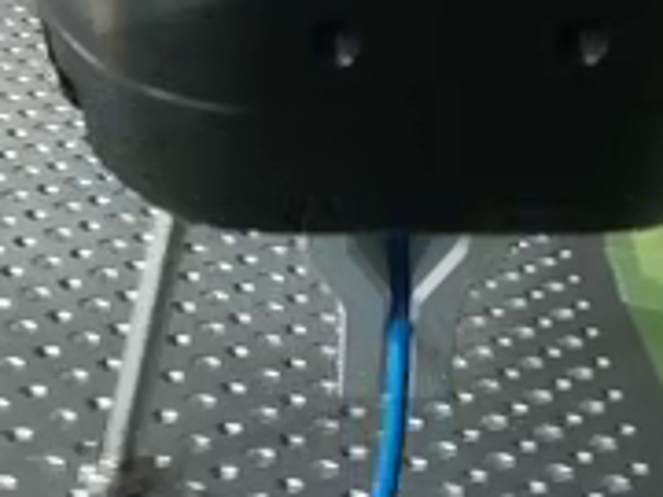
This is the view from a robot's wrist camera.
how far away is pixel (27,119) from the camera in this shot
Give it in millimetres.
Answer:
477 millimetres
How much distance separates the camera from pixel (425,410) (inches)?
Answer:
14.7 inches
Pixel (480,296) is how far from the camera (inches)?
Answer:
17.6 inches
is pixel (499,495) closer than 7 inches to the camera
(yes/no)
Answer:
no
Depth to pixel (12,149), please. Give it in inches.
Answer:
17.8 inches
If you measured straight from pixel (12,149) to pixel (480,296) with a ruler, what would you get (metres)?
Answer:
0.197 metres
